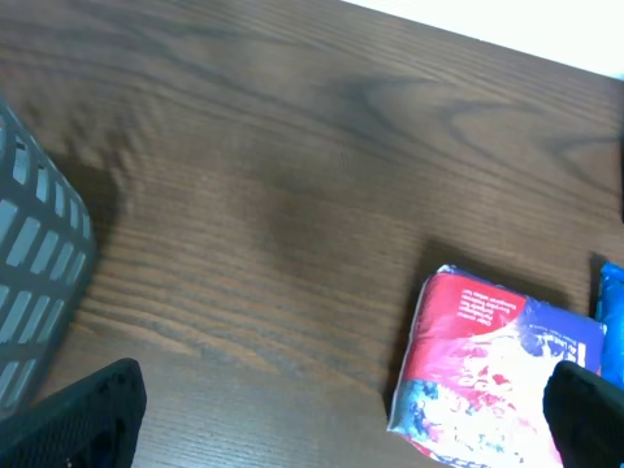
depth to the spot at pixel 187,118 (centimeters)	37.0
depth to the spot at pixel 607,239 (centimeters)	36.3
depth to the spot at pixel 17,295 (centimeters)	25.8
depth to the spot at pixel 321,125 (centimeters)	37.6
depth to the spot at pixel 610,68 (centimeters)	40.5
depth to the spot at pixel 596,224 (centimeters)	36.7
